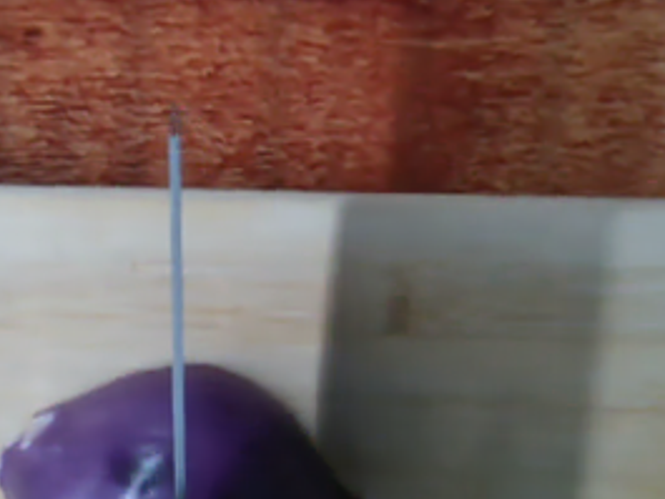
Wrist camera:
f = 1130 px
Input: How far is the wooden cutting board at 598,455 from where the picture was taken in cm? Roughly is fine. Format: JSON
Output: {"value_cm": 33}
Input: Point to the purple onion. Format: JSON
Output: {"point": [161, 472]}
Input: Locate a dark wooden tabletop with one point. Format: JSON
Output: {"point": [196, 78]}
